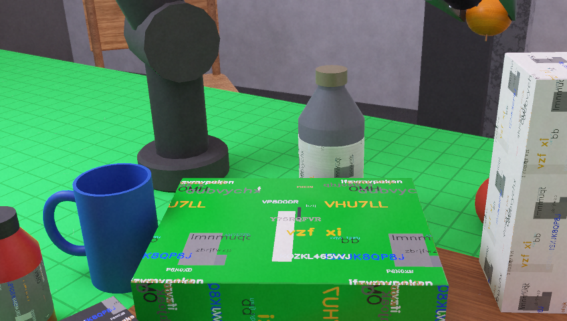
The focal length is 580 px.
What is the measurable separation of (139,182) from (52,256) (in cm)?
12.5

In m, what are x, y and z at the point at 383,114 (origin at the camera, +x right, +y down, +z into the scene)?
(0.508, -0.233, 2.930)

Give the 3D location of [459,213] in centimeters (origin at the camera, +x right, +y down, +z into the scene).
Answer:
(18.8, 5.7, 61.8)

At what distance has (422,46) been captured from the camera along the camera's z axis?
1.756 meters

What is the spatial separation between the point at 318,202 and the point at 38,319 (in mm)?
244

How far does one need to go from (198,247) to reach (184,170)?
0.237 metres

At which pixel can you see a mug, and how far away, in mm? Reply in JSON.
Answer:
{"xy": [109, 222], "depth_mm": 478}

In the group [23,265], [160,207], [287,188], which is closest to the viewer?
[23,265]

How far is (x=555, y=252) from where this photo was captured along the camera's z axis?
17.30 inches

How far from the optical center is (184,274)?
0.412 meters

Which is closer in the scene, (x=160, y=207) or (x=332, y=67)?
(x=332, y=67)

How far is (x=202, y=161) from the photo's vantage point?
67.8 cm

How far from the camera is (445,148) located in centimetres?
78.0

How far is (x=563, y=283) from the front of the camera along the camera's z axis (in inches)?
17.72

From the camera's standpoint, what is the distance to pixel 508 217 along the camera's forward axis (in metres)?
0.446

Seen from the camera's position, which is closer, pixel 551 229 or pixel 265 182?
pixel 551 229

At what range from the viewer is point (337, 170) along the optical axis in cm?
55.1

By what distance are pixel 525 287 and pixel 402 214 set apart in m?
0.110

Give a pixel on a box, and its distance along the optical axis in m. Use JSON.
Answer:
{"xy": [292, 253], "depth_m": 0.433}
